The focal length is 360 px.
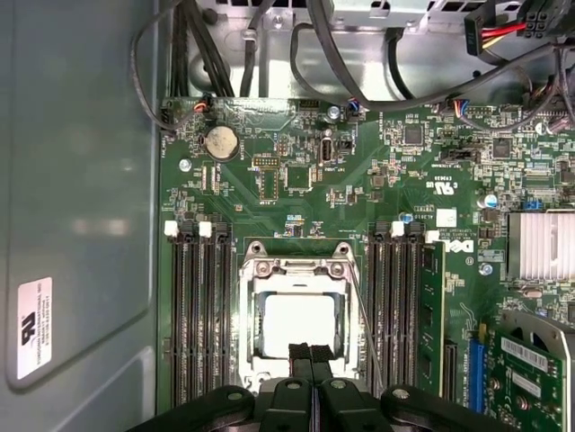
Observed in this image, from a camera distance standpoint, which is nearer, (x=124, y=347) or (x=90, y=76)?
(x=90, y=76)

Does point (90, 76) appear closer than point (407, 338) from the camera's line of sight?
Yes

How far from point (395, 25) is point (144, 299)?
197mm

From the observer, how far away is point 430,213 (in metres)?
0.228

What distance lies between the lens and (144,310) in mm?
211

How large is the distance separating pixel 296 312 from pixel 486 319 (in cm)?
12.4

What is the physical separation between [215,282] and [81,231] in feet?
0.317

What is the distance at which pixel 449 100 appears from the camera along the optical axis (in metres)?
0.215

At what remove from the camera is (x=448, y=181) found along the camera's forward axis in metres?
0.228

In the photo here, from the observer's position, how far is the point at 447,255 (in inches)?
9.00

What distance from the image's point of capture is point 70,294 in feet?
0.450

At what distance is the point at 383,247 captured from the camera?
22.5 cm

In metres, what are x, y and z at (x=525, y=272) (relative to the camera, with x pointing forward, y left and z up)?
(0.217, -0.147, -0.032)

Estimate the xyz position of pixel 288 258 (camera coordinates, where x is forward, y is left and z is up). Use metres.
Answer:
(0.223, -0.001, -0.024)

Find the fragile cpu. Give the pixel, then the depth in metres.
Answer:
(296, 319), 0.219 metres

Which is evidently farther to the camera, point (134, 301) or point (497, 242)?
point (497, 242)

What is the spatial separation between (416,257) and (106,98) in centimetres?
19.3

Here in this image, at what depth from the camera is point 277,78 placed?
241mm
